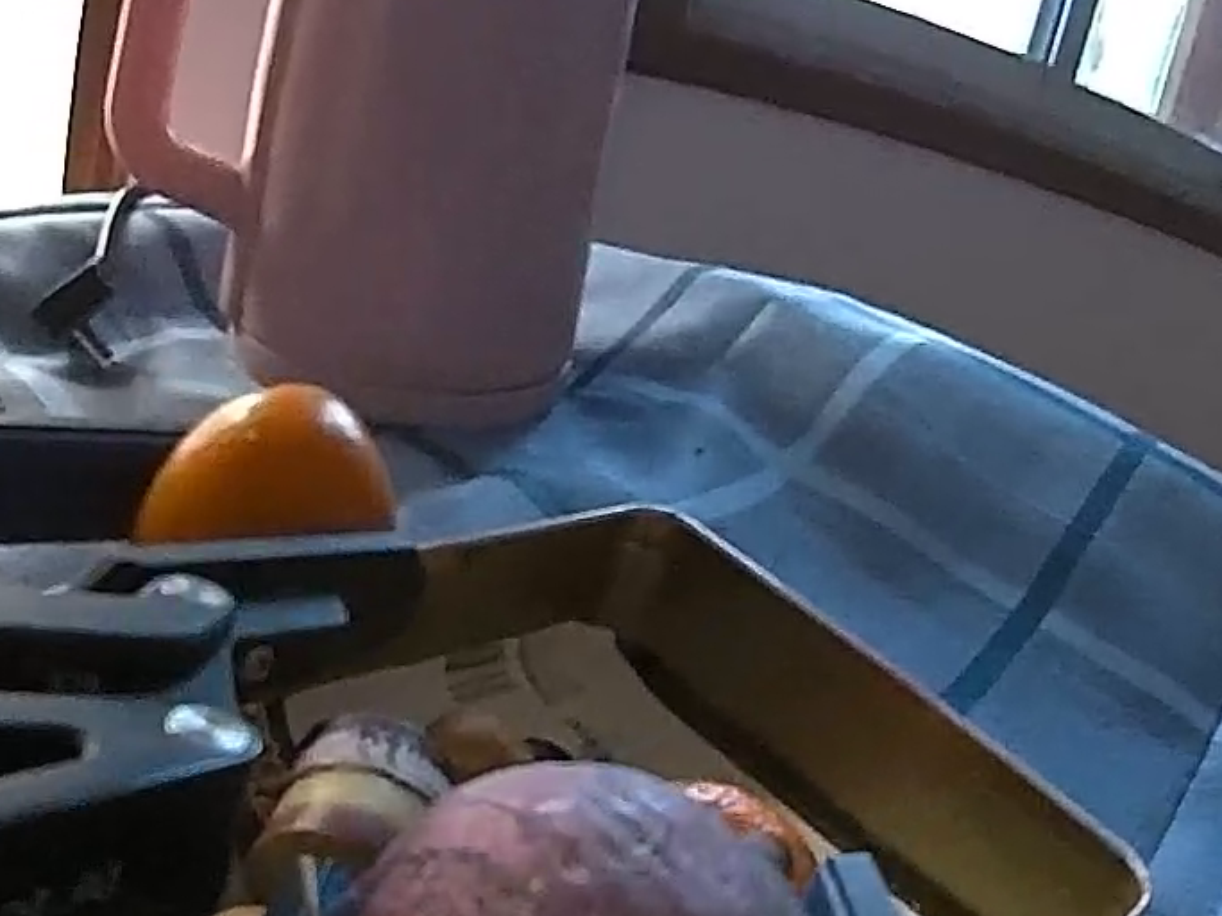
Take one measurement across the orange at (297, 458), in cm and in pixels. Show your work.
Actual span ≈ 3.1 cm
Endpoints: (158, 469), (378, 453)
Apparent span = √((378 - 158)² + (469 - 453)²) = 221 px
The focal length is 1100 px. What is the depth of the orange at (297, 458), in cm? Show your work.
Depth = focal length · actual span / apparent span = 1100 · 3.1 / 221 = 15.4 cm
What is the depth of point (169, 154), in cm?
35.8
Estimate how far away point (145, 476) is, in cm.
15.2
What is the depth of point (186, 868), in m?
0.085
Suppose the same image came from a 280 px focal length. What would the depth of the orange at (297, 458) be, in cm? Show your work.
Depth = focal length · actual span / apparent span = 280 · 3.1 / 221 = 3.9 cm
